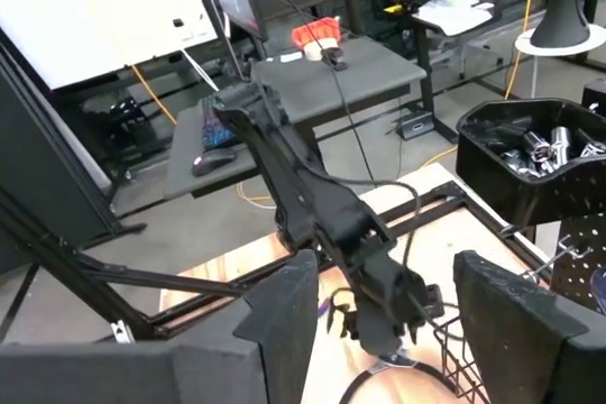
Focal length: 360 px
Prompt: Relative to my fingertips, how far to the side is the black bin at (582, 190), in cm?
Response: 13.9 right

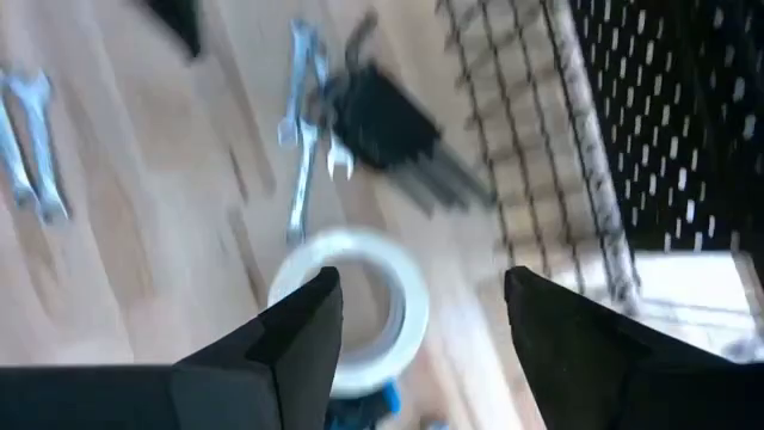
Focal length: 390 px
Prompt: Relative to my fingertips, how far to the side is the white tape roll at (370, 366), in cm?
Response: 2.4 left

